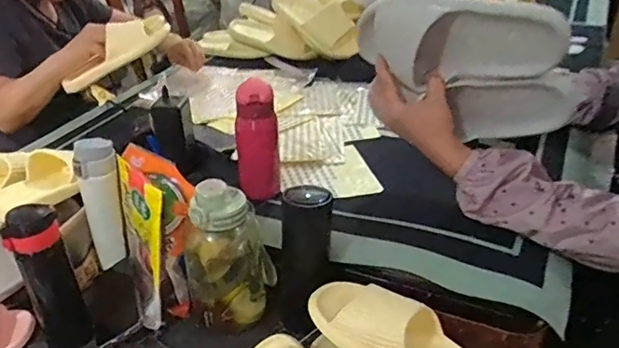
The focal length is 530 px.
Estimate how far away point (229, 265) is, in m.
0.675
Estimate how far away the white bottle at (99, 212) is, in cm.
83.8
